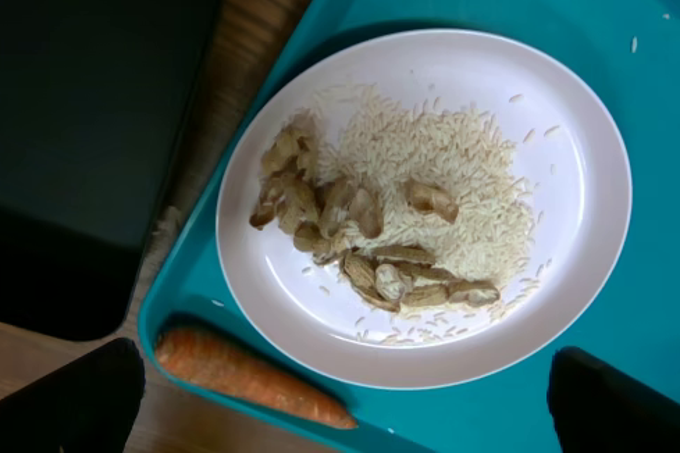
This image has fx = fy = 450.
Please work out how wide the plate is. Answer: Looks like 7.1 inches.
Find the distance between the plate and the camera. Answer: Maybe 7.3 inches.
